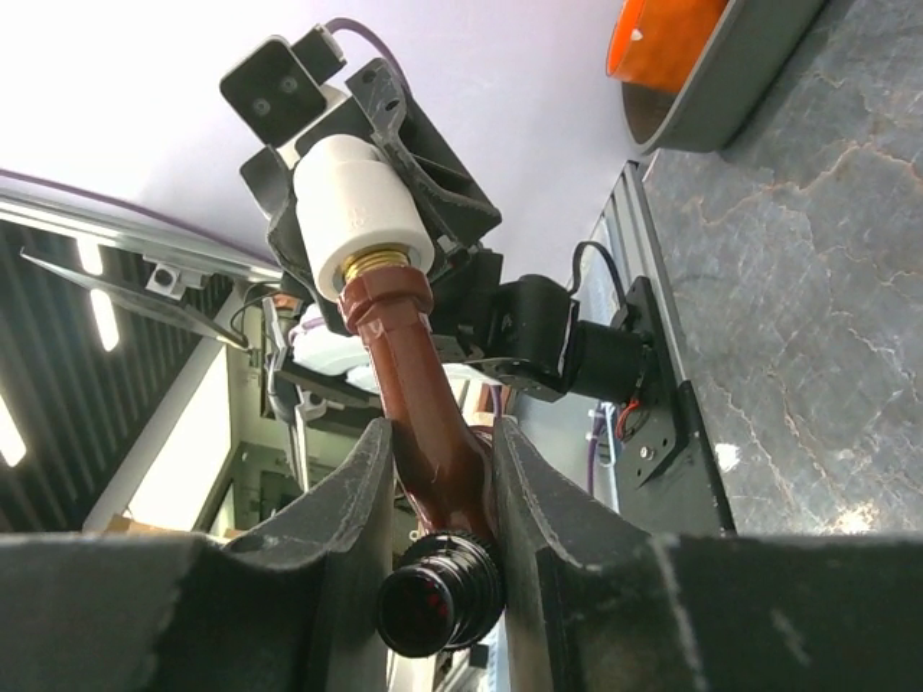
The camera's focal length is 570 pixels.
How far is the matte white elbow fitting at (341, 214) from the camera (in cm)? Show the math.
Physical span ≈ 3.6 cm
Edge pixels: (300, 228), (410, 193)
Span in pixels = √((410 − 300)² + (228 − 193)²) = 115 px
Distance from the camera = focal length × physical span ÷ span in pixels = 570 × 3.6 ÷ 115 = 17.8 cm
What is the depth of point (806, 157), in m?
0.336
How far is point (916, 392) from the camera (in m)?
0.228
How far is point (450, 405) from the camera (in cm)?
14.3
